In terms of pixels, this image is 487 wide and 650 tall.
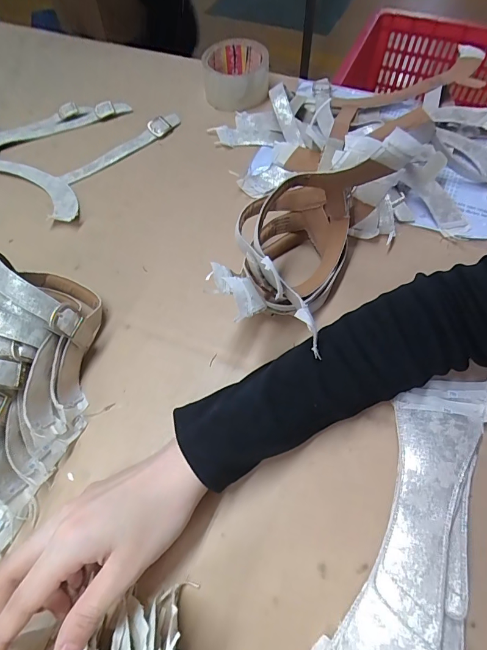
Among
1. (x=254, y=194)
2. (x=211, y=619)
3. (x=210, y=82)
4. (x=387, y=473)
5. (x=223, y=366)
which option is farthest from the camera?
(x=210, y=82)

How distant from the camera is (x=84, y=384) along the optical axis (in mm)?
339

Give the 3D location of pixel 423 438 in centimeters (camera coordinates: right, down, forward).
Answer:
(13.4, 8.5, 28.1)

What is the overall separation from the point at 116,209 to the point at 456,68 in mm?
508

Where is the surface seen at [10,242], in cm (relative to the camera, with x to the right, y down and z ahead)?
(-26.2, -9.3, 42.4)

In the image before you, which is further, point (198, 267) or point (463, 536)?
point (198, 267)

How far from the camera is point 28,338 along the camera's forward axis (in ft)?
0.98

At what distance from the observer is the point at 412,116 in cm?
37.7

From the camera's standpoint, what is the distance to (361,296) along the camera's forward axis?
373mm

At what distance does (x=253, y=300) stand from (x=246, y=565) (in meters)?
0.19

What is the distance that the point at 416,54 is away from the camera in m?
0.86

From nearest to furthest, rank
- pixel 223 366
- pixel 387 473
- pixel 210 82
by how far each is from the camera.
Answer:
pixel 387 473
pixel 223 366
pixel 210 82

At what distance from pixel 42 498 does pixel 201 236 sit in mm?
292

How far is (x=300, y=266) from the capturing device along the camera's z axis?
400mm

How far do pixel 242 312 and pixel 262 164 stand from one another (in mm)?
279

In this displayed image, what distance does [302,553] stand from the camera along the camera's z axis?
26.9cm

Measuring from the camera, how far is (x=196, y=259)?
16.19 inches

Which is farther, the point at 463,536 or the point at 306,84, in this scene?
the point at 306,84

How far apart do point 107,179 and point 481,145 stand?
453mm

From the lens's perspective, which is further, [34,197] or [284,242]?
[34,197]

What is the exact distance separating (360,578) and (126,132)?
548 millimetres

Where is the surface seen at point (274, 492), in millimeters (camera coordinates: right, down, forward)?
(23, 127, 287)

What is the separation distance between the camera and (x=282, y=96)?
45.1 cm
